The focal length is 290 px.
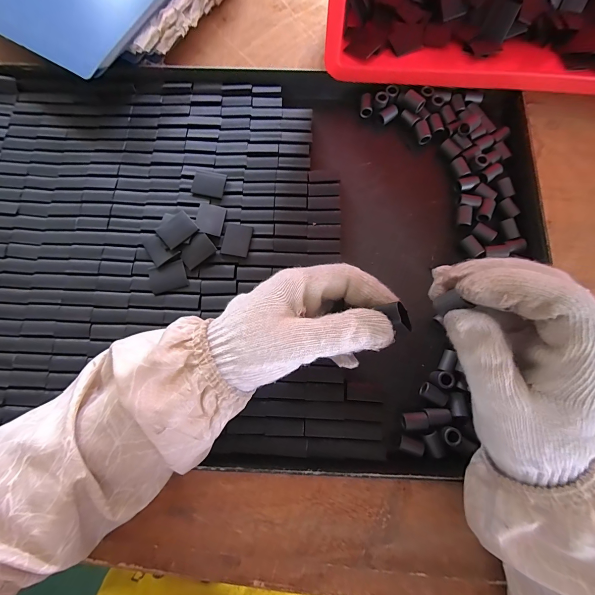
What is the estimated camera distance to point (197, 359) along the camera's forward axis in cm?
17.2

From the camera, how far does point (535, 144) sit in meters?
0.321

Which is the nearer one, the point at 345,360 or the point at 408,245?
the point at 345,360

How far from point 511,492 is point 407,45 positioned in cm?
40.4

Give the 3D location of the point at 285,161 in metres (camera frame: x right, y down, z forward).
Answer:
(-0.012, -0.140, 0.301)

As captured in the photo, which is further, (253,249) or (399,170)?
(399,170)

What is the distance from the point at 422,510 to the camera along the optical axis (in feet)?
0.808

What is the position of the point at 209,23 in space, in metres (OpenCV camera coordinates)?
(-0.109, -0.339, 0.363)

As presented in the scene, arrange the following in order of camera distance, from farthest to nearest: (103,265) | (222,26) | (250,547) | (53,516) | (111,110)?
1. (222,26)
2. (111,110)
3. (103,265)
4. (250,547)
5. (53,516)

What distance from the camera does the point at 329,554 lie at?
0.788 feet

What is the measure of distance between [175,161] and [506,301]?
30.9 cm

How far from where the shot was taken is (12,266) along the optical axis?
0.284 meters

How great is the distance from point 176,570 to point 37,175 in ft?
1.322

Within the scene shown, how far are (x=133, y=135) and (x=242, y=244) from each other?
0.174 metres

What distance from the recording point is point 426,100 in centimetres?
31.3

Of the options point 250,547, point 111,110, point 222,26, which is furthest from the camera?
point 222,26

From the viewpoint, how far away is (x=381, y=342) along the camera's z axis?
18.0cm

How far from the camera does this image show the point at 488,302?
147 millimetres

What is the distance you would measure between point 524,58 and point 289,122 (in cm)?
24.5

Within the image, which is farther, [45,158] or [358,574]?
[45,158]

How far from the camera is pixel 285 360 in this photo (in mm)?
172

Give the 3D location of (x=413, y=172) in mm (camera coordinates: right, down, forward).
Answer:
(126, -134, 316)

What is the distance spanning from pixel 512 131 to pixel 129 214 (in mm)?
404
